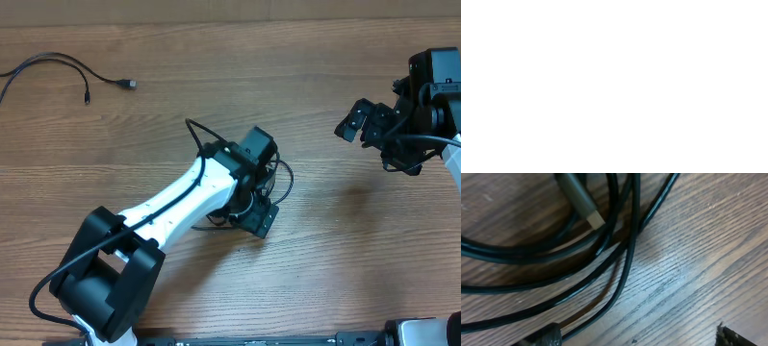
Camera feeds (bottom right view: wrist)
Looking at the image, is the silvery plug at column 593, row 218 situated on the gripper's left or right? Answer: Left.
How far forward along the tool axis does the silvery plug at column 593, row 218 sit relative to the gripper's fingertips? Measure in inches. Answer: ~0.8 inches.
